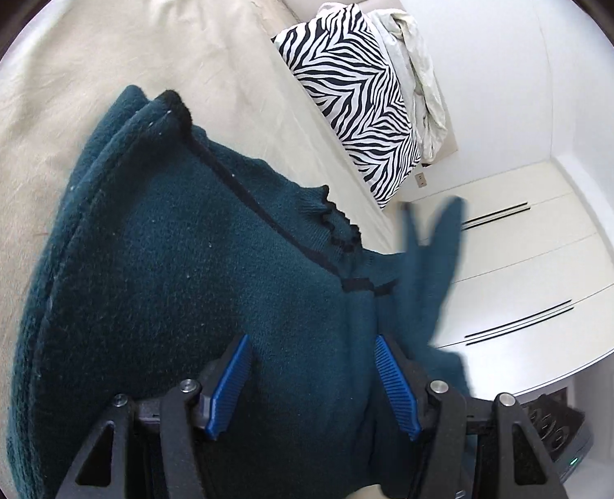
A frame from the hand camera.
The camera sees the point at (x=115, y=150) at a depth of 2.9 in.
The scene depth at the point at (x=491, y=102) is 48.8 in.
The depth of the point at (x=469, y=292) is 62.7 in.
The point at (x=469, y=292) and the point at (x=386, y=150) sit about 60.4 in from each other.
The point at (x=131, y=112) has a depth from the camera of 3.3 in.
The estimated depth of the point at (x=386, y=150) from the camera is 23.9 in.
A straight line from the point at (x=204, y=403) to the point at (x=131, y=112) would be 5.0 in long.
